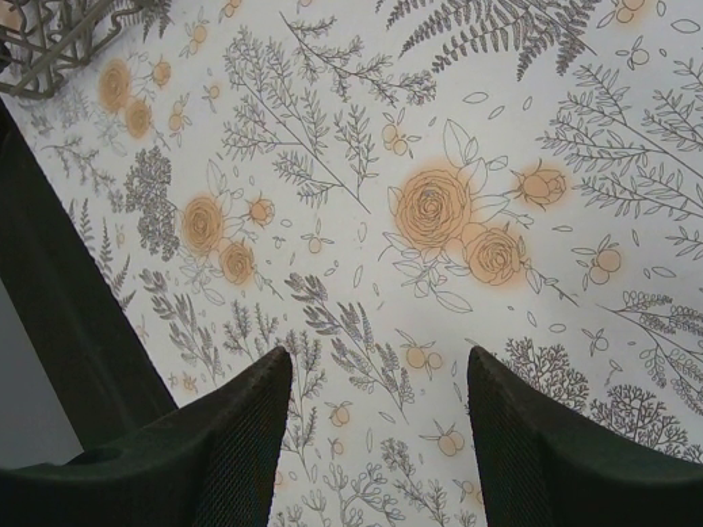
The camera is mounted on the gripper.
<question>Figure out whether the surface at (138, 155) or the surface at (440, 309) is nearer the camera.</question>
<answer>The surface at (440, 309)</answer>
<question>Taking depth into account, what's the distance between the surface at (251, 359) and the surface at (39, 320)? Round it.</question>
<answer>10in</answer>
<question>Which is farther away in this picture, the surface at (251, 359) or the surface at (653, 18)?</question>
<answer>The surface at (251, 359)</answer>
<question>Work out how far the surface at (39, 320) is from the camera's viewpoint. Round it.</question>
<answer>19in</answer>
